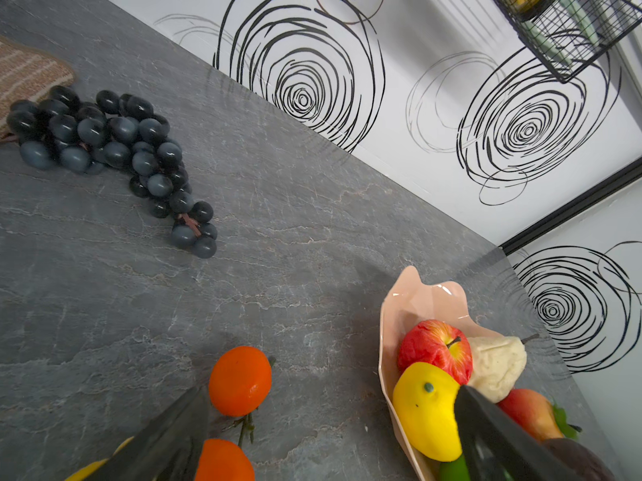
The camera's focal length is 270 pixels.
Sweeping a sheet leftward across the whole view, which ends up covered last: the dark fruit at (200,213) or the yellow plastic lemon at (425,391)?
the dark fruit

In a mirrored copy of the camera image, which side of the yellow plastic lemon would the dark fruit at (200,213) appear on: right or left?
right

